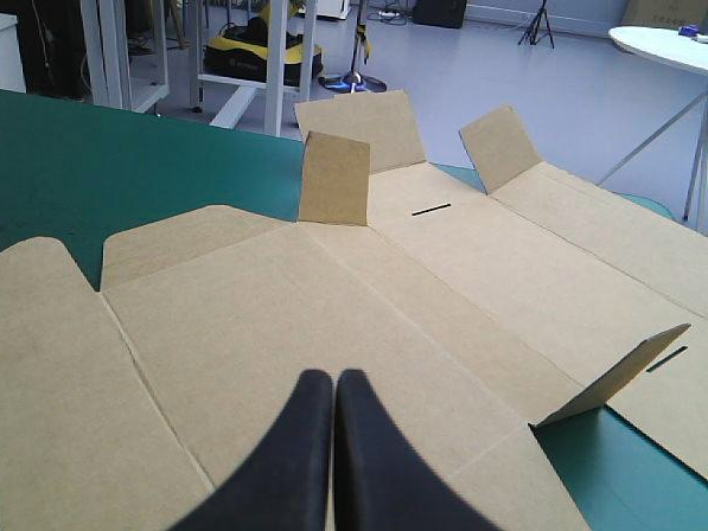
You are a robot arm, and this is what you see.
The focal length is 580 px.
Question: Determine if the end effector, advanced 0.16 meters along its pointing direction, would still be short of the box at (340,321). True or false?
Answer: True.

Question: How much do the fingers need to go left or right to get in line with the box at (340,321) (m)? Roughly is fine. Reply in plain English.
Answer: Measured left/right from the fingertips, the box at (340,321) sits 0.01 meters to the right.

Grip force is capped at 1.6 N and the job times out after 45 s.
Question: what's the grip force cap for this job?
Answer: 1.6 N

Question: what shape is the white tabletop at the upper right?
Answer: Rounded, with a curved edge

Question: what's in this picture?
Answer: An unfolded sheet of brown cardboard with creases and raised flaps lies on a green surface, with dark gripper fingers at the bottom and room equipment behind.

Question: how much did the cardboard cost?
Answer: Can't tell its price from a photo.

